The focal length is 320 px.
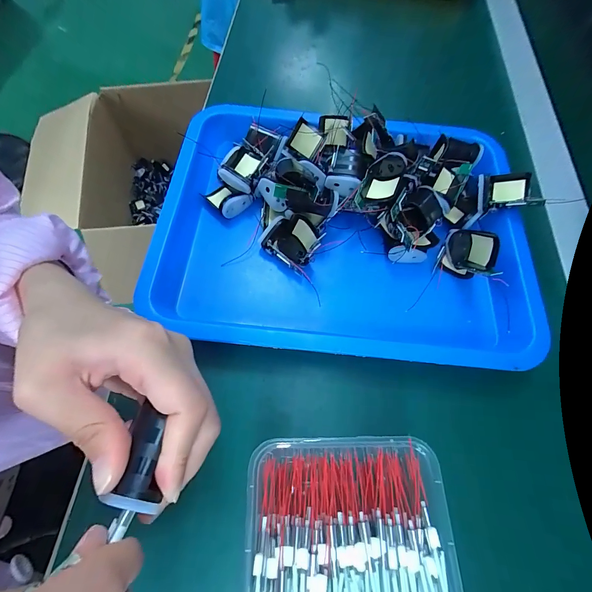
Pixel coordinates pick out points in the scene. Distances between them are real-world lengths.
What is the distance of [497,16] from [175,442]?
2.754 feet

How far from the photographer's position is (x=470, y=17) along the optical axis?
554mm

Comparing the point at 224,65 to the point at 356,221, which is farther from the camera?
the point at 224,65

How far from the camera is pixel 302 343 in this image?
24.1 centimetres

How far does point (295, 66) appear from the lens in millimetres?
633

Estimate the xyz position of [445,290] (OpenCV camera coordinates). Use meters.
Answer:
(0.139, -0.005, 0.294)

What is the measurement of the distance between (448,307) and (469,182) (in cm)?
14.0

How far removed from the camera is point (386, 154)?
0.282 meters

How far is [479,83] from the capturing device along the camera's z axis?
695mm

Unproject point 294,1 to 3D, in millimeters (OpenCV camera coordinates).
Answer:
(-3, -472, 505)

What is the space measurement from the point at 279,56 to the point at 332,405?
0.662 metres

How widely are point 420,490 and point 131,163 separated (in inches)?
48.42

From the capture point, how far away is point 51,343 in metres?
0.139

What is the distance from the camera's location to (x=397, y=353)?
0.790ft

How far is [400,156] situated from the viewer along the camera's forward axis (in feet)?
0.921

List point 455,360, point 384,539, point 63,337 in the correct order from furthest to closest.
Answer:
point 455,360, point 384,539, point 63,337

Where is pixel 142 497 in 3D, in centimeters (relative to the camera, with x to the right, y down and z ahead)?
(-6.3, 8.2, 12.9)

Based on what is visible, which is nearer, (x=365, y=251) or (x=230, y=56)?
(x=365, y=251)

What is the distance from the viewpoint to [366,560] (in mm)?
169

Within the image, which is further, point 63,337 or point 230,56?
point 230,56

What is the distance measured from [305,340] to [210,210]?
0.170 m

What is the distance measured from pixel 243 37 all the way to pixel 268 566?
76.8cm

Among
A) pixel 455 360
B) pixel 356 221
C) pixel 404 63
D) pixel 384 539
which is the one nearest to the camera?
pixel 384 539
